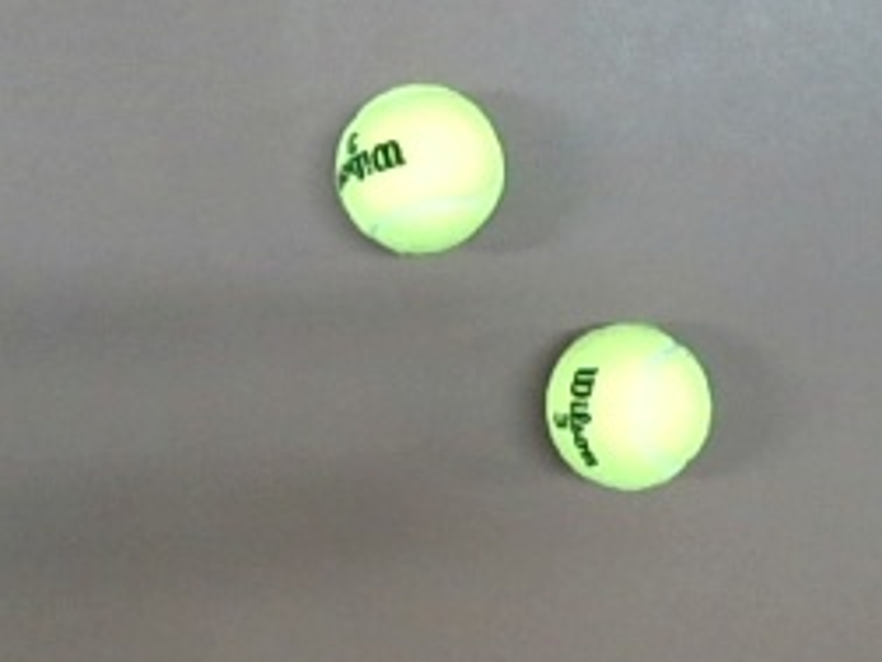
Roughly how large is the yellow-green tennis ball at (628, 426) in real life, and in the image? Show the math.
Physical size ≈ 6.7 cm
Endpoints: (628, 323), (628, 488)
Size in the image = 488 - 323 = 165 px
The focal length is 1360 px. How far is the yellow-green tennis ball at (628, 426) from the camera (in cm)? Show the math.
Depth = focal length * physical size / size in the image = 1360 * 6.7 / 165 = 55.2 cm
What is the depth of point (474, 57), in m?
0.580
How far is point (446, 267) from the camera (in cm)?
59.3
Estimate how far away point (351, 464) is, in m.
0.607
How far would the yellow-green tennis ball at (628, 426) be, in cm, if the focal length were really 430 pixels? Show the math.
Depth = focal length * physical size / size in the image = 430 * 6.7 / 165 = 17.5 cm
